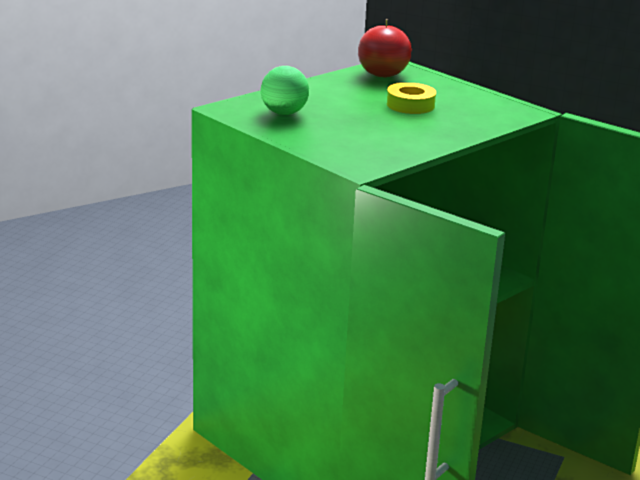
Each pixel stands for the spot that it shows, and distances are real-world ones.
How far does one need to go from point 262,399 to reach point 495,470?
0.328 meters

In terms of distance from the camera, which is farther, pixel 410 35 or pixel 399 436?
pixel 410 35

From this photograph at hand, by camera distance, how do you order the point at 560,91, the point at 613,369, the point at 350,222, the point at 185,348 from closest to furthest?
the point at 350,222, the point at 613,369, the point at 560,91, the point at 185,348

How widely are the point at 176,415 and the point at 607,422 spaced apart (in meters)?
1.678

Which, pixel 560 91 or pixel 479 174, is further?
pixel 560 91

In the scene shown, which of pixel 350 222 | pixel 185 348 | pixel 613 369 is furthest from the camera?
pixel 185 348

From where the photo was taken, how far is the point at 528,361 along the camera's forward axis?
1596 millimetres

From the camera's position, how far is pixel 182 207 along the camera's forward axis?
417.0cm

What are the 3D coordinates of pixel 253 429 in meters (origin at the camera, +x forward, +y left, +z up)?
(1.503, 0.083, -0.237)

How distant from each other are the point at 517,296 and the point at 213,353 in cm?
40.3

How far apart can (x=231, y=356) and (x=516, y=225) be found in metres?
0.400

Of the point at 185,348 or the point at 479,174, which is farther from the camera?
the point at 185,348

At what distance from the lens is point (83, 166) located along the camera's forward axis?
13.430 ft

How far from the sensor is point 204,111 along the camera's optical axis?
140.5 centimetres

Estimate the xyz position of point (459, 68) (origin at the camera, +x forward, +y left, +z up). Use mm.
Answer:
(1924, -223, 275)

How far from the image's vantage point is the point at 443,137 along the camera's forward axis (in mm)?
1363

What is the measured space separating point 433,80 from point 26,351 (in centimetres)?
204.9

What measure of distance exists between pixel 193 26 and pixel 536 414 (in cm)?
276.5

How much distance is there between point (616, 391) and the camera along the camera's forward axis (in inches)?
60.12

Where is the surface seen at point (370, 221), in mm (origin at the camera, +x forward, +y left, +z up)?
(1226, -52, 19)

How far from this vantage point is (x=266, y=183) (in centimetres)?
134.5

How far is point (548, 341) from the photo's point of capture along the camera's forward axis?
156.6 centimetres

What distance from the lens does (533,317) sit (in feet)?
5.144
